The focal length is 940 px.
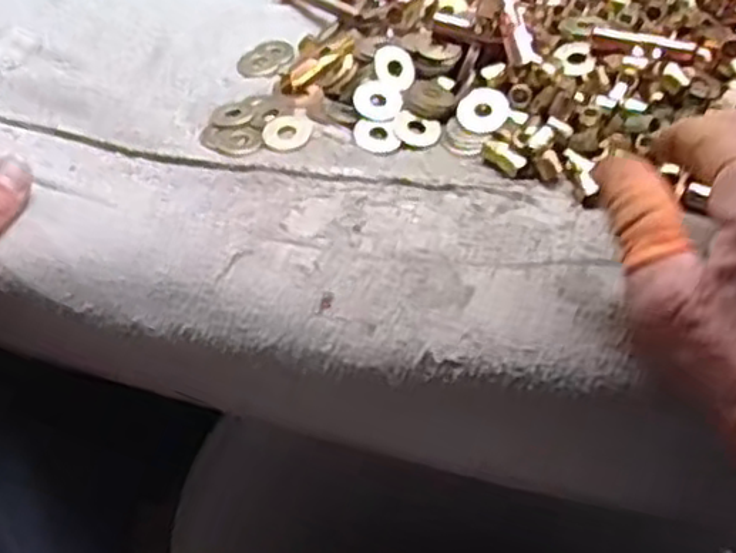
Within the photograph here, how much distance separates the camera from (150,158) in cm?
40.9

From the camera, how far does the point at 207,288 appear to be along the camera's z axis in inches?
14.14

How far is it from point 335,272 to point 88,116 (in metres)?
0.16

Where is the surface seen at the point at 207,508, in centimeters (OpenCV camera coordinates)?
(-9.0, 12.9, 52.1)

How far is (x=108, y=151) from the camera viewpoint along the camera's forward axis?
41.4cm

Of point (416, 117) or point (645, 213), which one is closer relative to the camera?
point (645, 213)

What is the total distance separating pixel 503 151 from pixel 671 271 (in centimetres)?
12.4

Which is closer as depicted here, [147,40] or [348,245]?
[348,245]

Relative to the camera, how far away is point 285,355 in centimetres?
35.4

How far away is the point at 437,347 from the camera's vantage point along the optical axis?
1.116 ft

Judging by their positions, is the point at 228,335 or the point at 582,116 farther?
the point at 582,116

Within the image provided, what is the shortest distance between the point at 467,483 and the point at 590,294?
405 mm

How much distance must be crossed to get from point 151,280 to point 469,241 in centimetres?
12.5

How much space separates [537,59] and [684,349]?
0.18 meters

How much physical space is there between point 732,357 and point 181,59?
1.002ft

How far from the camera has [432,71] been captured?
0.44 metres

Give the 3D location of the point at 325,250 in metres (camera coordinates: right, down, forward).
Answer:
(-0.017, -0.010, 0.366)

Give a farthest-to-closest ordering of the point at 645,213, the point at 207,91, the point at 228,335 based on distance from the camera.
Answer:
the point at 207,91 → the point at 228,335 → the point at 645,213

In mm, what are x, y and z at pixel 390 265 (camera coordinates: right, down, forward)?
(9, -4, 362)

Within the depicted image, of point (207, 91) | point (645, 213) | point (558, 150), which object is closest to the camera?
point (645, 213)

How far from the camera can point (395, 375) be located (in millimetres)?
345

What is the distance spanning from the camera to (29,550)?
15.48 inches

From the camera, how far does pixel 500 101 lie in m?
0.42
